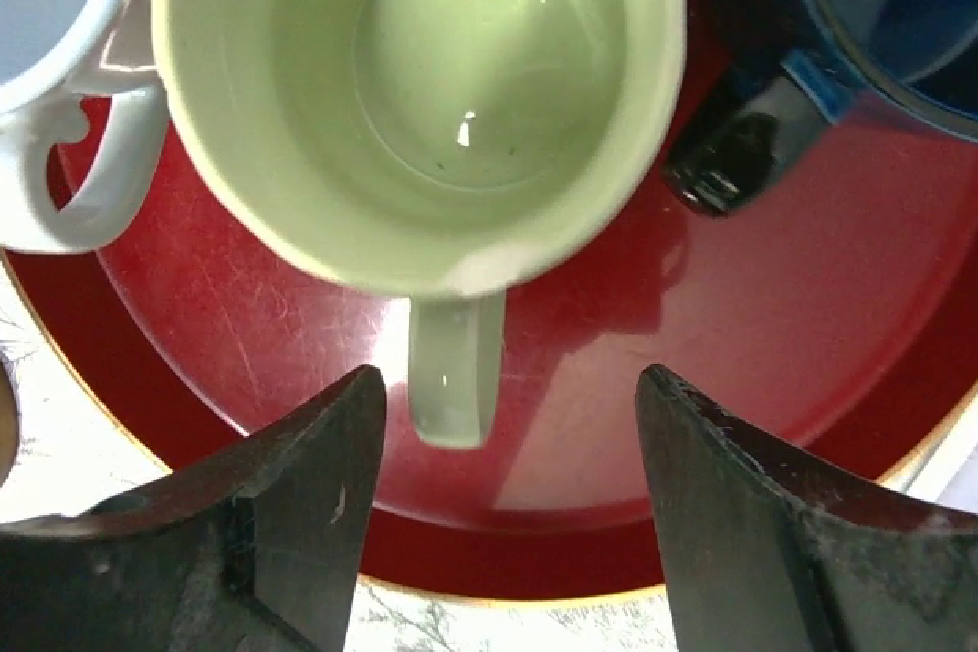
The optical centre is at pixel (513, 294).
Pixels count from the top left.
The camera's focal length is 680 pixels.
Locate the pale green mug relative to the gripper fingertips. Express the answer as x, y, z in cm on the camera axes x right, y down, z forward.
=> [-2.4, -8.2, 3.4]
